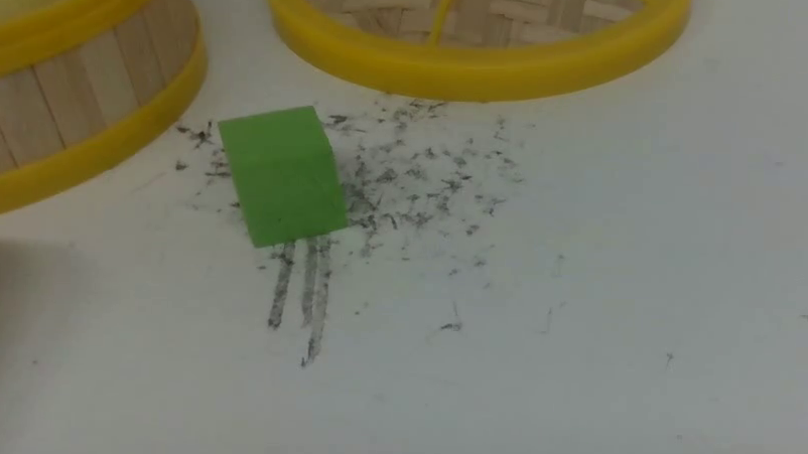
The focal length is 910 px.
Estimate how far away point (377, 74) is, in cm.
38.9
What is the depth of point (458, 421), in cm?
26.0
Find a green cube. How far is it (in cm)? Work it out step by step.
Position in the image: (276, 142)
Opposite edges: (269, 113), (301, 238)
Size in the image = sqrt((301 - 269)^2 + (238 - 113)^2) = 129 px
Actual size ≈ 4.4 cm
Distance from the camera = focal length * actual size / size in the image = 910 * 4.4 / 129 = 31.0 cm
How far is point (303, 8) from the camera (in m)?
0.406
